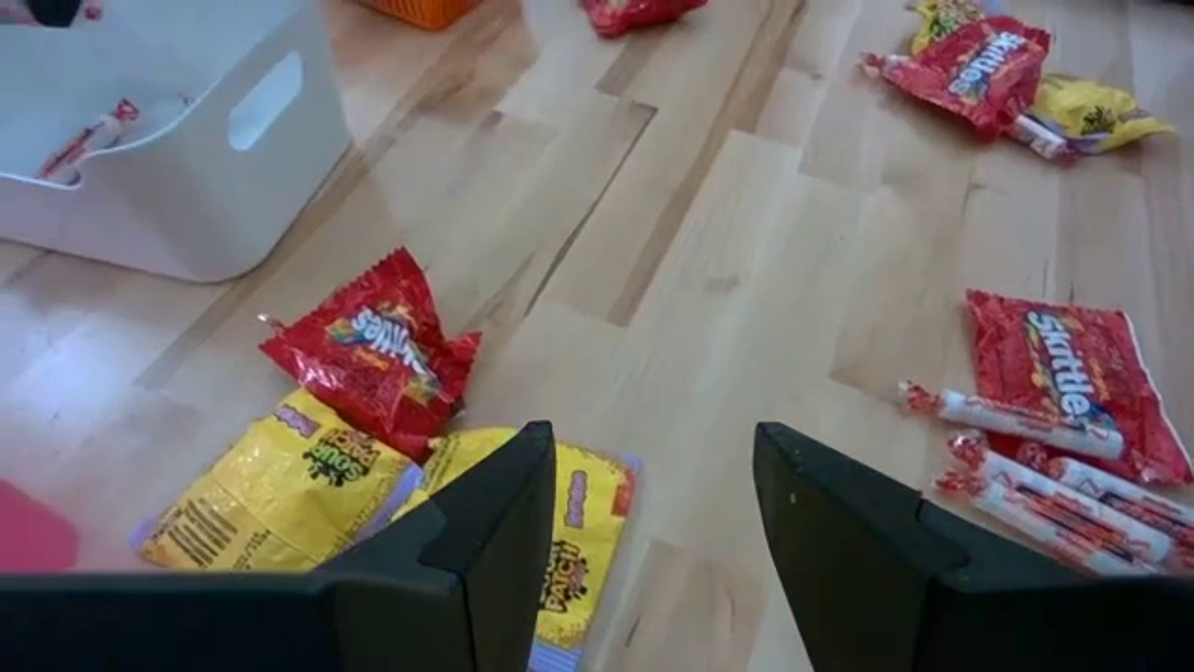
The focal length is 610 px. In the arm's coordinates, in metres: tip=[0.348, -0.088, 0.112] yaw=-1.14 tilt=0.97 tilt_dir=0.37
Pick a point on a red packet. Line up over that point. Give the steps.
Red packet: pixel (375, 346)
Spot straight below the gripper: (608, 598)
Offset right in the picture ~ -0.093 m
Offset up in the picture ~ 0.090 m
Picture right, in the arm's axes = (cos(yaw), sin(yaw)) = (cos(-1.14), sin(-1.14)) = (0.418, -0.909)
Picture up, in the arm's axes = (-sin(yaw), cos(yaw)) = (0.909, 0.418)
Move = offset right * picture right + offset up * picture up = -0.093 * (0.418, -0.909) + 0.090 * (0.909, 0.418) = (0.043, 0.122) m
Target = tip + move = (0.348, -0.088) + (0.043, 0.122) = (0.391, 0.034) m
Length of the move = sqrt(0.043**2 + 0.122**2) = 0.129 m
Already lined up (within 0.02 m)? 0.129 >= 0.02, so no
